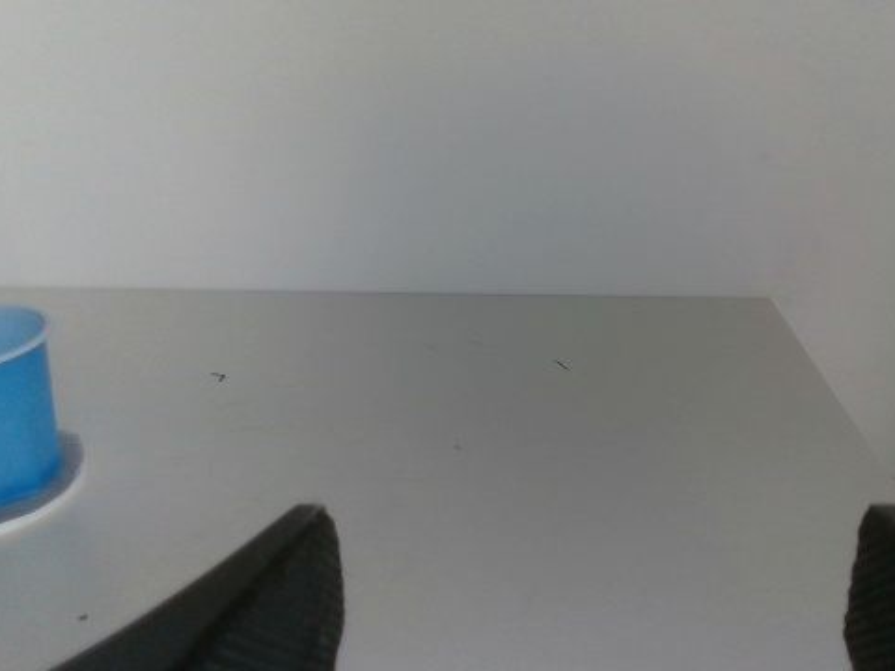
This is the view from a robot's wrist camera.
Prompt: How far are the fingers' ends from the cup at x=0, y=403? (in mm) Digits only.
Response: 367

